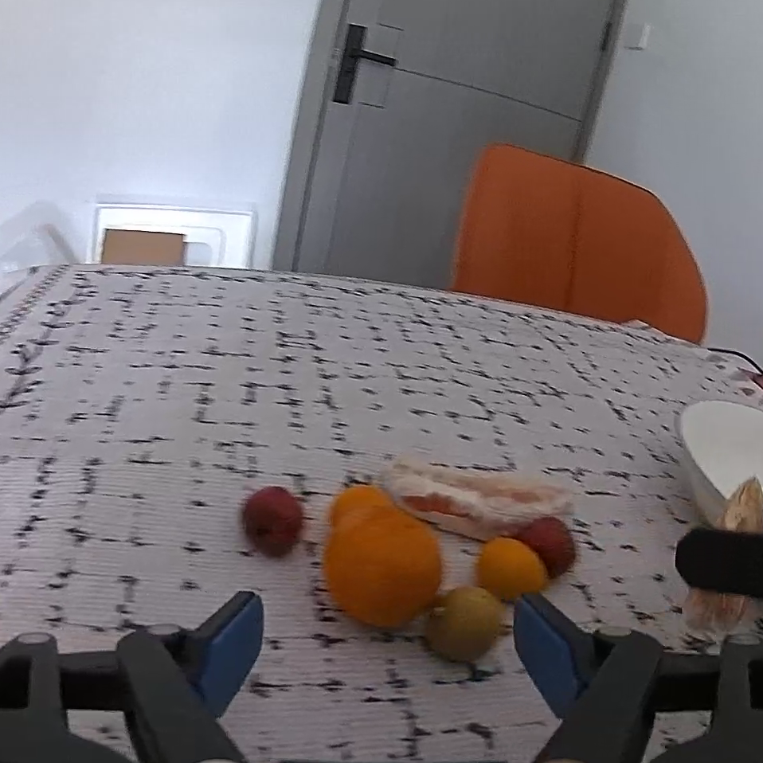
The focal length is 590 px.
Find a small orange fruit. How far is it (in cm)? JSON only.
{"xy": [510, 569], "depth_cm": 21.1}
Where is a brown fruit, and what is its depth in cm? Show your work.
Position in the image: (271, 514)
Endpoints: (249, 497), (296, 543)
Size in pixels = √((296 − 249)² + (543 − 497)²) = 66 px
Actual size ≈ 2.3 cm
Distance from the camera = focal length × actual size ÷ size in pixels = 590 × 2.3 ÷ 66 = 20.6 cm
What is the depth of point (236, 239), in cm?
153.9
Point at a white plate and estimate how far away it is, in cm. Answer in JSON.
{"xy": [731, 443], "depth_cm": 34.1}
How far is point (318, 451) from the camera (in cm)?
26.4
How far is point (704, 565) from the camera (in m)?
0.15
